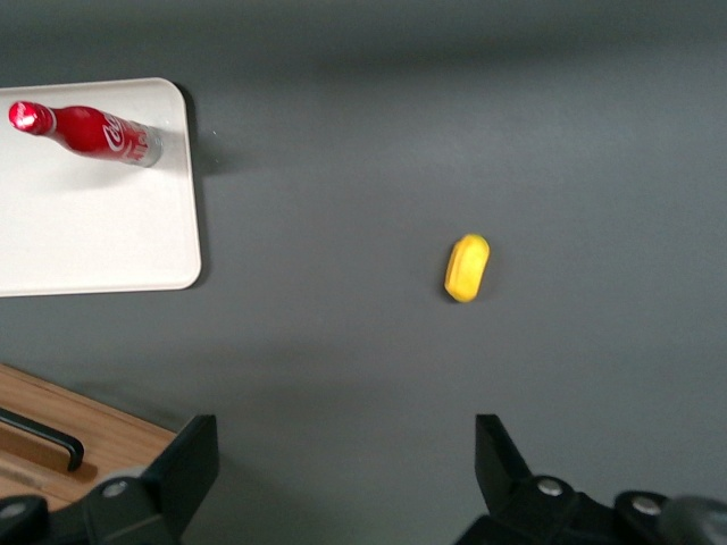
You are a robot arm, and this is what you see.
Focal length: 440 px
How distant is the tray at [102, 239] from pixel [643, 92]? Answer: 71.1 cm.
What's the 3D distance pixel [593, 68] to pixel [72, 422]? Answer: 78.6 cm.
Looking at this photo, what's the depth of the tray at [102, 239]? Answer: 57.0 cm.
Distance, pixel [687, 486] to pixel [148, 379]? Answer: 75.6 cm.
